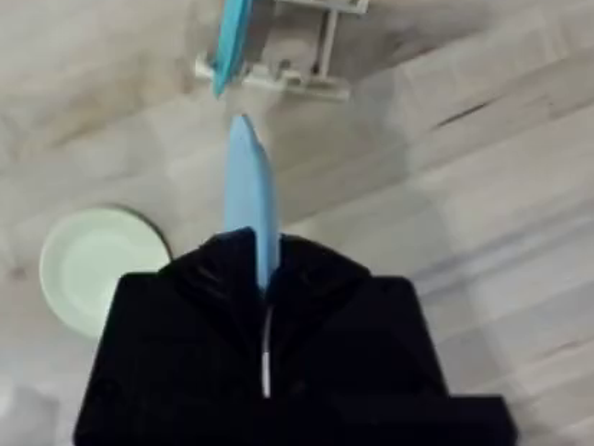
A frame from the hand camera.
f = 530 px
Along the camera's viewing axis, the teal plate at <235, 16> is 12.7 in out.
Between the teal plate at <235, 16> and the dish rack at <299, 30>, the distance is 4.5 in.
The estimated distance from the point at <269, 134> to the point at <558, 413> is 14.3 in.
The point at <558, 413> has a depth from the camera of 19.7 in.
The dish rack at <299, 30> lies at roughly 16.7 in from the camera.
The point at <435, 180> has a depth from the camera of 17.9 in.
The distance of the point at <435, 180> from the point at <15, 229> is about 14.3 in.
